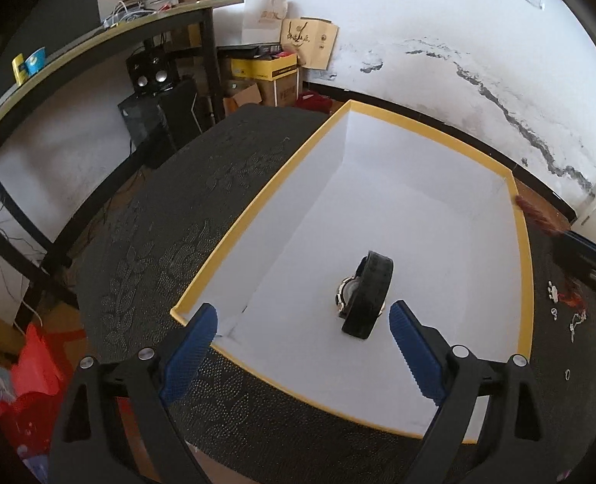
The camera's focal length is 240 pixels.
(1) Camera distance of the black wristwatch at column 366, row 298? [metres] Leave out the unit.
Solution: 0.171
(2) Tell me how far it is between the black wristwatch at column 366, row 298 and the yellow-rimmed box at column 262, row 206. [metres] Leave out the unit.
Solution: 0.106
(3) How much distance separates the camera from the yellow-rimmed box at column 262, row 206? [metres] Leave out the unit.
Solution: 0.176
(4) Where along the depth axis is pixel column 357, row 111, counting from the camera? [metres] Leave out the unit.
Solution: 0.270
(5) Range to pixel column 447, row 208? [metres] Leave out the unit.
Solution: 0.299
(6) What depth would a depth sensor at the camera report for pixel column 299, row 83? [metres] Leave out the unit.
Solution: 1.224
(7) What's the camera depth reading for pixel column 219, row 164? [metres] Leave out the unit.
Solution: 0.354
